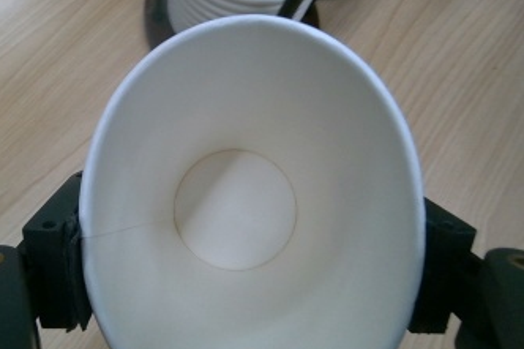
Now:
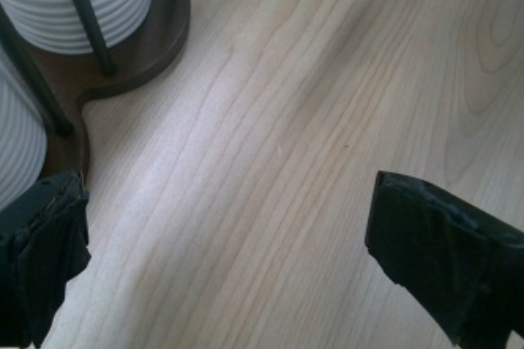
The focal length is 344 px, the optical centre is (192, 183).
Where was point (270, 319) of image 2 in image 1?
[436, 168]
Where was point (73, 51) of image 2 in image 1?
out of view
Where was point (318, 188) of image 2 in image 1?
[473, 92]
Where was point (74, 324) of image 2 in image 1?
hidden
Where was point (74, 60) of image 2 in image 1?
out of view
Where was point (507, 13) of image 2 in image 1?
out of view
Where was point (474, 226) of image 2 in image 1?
on the gripper
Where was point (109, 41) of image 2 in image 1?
out of view
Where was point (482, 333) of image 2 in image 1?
on the gripper
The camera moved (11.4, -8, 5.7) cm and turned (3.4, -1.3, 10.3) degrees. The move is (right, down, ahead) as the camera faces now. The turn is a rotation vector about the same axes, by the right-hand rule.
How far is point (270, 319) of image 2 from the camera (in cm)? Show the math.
In image 1: (436, 168)
Lens distortion: small
With the camera's turn undone = (436, 168) rotated by (-3.4, 1.3, -10.3) degrees = (442, 144)
Shift in y = 144 − 319 = -175 px
Pixels from centre = 144 − 183 = -39 px
Depth = (focal length × move down − pixels from centre × move ahead) ÷ shift = (344 × (-8) − (-39) × 5.7) ÷ (-175) = (-2752 − (-222.3)) ÷ (-175) = -2529.7 ÷ (-175) = 14.5 cm
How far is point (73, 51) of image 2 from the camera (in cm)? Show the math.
In image 1: out of view, so can't triangulate
Depth ≈ 16.9 cm
